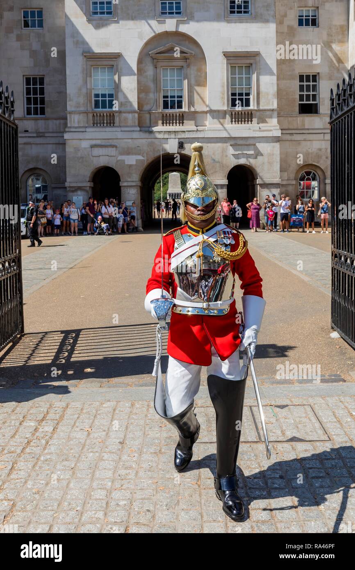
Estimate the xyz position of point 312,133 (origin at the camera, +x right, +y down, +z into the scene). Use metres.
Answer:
(7.21, -8.07, 35.06)

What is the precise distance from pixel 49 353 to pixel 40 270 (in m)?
8.06

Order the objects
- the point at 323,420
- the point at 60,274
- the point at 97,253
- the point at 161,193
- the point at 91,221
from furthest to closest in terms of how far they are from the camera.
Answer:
the point at 91,221, the point at 97,253, the point at 60,274, the point at 323,420, the point at 161,193

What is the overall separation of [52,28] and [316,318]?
30147 millimetres

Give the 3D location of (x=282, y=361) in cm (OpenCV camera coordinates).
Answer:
(114, 83, 713)

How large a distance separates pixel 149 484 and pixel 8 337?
423 cm

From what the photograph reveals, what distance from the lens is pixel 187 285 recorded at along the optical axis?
13.3 ft

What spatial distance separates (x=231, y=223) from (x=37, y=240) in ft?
36.3

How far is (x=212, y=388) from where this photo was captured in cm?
393

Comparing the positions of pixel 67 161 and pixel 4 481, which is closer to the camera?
pixel 4 481

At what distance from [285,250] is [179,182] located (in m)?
14.7

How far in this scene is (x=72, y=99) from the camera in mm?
32000

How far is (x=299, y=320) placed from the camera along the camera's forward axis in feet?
30.1

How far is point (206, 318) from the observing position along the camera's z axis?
4023 mm

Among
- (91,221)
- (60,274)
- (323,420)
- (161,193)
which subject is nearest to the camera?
(161,193)

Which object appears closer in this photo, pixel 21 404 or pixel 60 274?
pixel 21 404

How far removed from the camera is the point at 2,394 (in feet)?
19.5

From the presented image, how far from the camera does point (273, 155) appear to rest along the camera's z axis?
3244 centimetres

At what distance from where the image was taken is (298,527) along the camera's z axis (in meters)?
3.50

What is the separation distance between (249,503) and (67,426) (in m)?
1.80

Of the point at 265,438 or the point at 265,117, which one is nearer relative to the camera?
the point at 265,438

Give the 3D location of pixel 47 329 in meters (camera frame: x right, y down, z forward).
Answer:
(-1.77, 0.61, 8.94)

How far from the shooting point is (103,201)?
34.1 m
